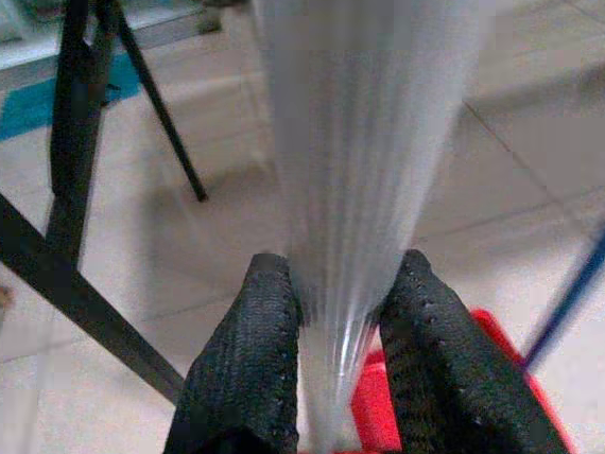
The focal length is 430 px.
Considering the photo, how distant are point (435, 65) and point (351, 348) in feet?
0.204

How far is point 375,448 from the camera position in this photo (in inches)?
25.19

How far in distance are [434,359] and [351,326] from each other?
24 mm

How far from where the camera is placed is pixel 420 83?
7.0 cm

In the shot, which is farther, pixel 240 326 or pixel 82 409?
pixel 82 409

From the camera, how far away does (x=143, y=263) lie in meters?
0.943

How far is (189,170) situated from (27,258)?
654mm

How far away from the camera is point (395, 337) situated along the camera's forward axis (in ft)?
0.273

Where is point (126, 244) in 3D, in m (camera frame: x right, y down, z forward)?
(-0.405, 0.040, 0.984)

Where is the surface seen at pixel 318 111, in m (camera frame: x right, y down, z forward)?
(0.003, -0.020, 0.072)

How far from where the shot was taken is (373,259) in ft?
0.217

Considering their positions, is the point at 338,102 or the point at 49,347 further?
the point at 49,347

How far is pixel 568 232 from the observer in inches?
32.64

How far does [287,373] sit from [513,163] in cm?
102.1

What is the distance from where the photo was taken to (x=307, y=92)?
0.235 ft

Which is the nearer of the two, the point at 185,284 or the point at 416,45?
the point at 416,45

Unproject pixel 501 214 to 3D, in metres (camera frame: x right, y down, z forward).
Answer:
(0.417, -0.026, 0.881)

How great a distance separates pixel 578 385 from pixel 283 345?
2.537 feet

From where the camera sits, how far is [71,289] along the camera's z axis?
36.9 centimetres

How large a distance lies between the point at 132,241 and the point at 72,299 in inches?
25.44

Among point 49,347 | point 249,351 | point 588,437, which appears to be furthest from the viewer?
point 49,347

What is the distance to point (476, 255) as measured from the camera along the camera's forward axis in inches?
32.99

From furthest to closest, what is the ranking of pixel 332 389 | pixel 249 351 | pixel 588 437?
pixel 588 437 > pixel 332 389 > pixel 249 351
